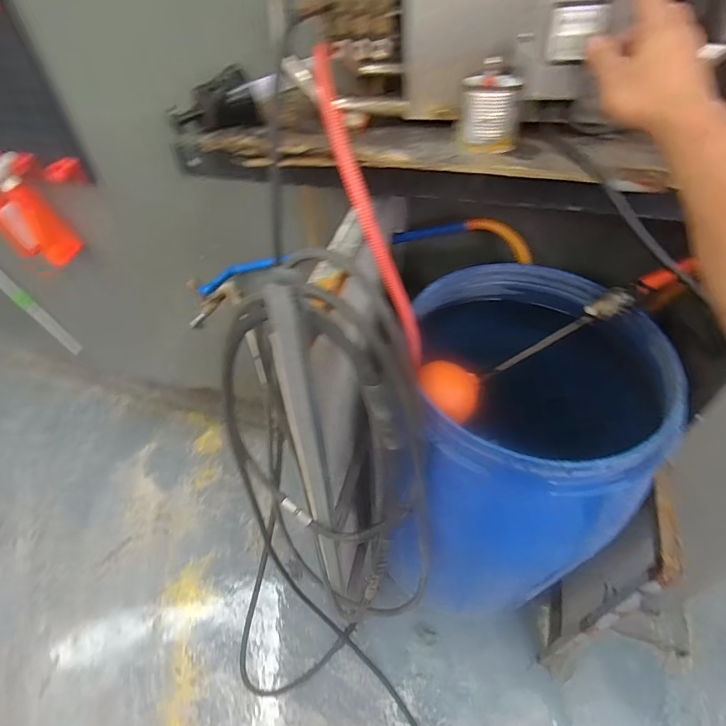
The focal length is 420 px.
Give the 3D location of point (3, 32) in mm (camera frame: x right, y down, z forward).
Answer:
(-732, -673, 846)

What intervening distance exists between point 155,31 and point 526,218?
1.039 metres

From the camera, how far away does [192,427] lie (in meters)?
1.556

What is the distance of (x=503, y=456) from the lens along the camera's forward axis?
52.0 centimetres

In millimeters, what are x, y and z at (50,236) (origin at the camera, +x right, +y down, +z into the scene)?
(-899, -365, 1195)

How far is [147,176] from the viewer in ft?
3.855

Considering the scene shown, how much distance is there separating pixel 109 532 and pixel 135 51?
1.417 m

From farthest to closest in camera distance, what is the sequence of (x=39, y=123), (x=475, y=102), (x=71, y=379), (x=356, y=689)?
(x=71, y=379) → (x=356, y=689) → (x=39, y=123) → (x=475, y=102)

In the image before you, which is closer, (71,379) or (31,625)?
(31,625)

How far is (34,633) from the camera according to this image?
3.897 feet

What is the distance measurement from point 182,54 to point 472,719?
1.908 metres

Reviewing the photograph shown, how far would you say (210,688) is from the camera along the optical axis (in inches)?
43.63

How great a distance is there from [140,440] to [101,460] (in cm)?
15.2

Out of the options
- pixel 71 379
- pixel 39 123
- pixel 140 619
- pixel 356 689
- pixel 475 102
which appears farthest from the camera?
pixel 71 379

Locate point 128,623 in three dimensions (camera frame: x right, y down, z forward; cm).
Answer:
(-68.4, 76.0, 121.3)

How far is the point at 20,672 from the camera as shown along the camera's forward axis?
3.724 ft

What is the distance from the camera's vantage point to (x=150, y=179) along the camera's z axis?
1182 mm

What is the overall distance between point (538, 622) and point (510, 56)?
130.0cm

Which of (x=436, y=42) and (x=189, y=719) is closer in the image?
(x=436, y=42)

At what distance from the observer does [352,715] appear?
106.7 centimetres

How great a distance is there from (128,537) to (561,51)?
5.381 feet

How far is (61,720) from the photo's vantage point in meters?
1.057
